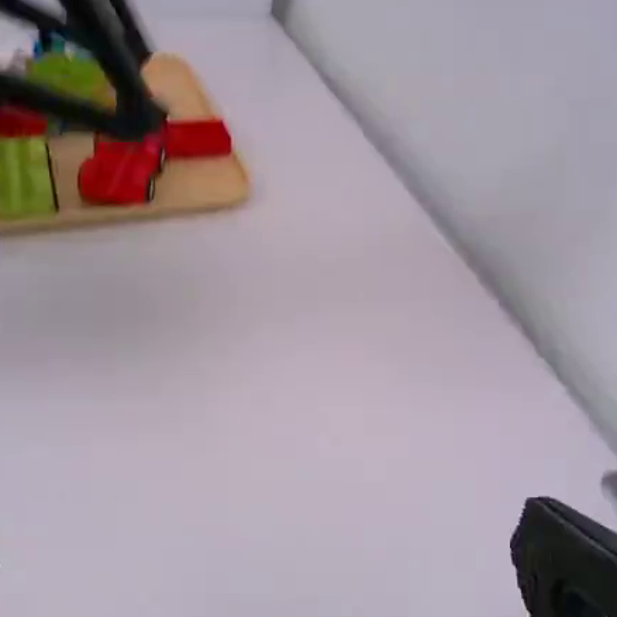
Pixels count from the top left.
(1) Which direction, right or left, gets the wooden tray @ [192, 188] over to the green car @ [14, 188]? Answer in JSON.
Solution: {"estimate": "left"}
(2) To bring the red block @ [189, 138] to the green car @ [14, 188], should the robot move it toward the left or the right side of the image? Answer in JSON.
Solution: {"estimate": "left"}
